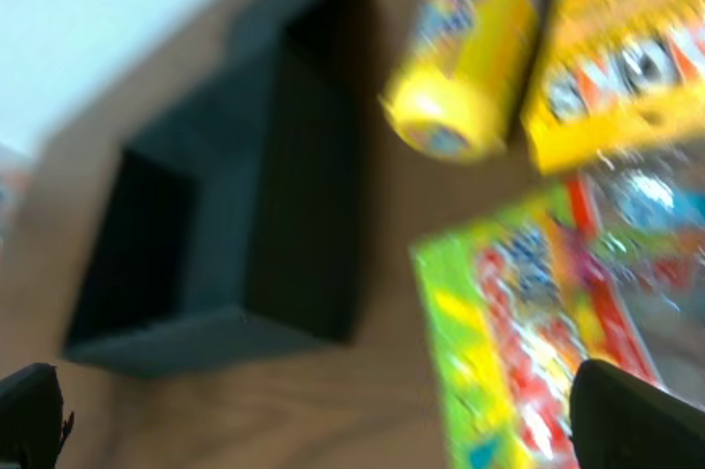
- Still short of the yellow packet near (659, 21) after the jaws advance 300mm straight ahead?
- No.
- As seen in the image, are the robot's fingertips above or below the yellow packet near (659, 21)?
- Below.
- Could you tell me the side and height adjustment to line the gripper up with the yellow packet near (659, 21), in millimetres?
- Right: 131mm, then up: 55mm.
